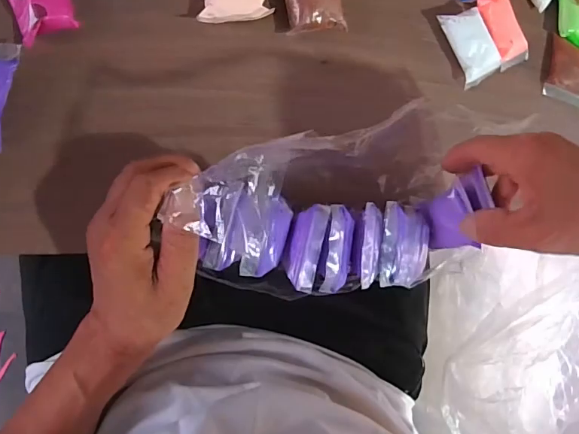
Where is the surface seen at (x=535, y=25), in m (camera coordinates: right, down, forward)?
(0.248, -0.201, 0.396)

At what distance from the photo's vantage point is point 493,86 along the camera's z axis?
15.12 inches

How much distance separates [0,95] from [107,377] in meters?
0.205

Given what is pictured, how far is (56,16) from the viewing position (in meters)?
0.269

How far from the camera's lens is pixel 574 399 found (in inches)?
25.31

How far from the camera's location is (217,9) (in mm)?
303

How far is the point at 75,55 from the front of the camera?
29.5 cm

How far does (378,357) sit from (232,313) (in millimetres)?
147

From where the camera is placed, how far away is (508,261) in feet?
1.491

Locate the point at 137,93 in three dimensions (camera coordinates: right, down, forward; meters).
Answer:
(-0.109, -0.088, 0.309)

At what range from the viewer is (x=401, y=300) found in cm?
45.3

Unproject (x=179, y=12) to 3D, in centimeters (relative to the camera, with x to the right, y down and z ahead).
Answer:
(-8.3, -15.1, 31.3)

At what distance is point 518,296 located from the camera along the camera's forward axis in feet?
1.477

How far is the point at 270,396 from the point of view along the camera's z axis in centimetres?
30.7
